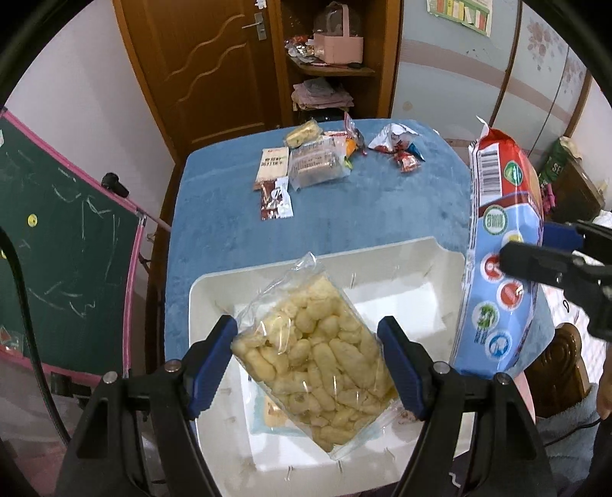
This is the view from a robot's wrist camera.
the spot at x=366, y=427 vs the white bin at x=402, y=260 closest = spot at x=366, y=427
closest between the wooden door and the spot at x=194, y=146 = wooden door
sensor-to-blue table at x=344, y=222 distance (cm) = 37.3
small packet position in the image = x=272, y=413
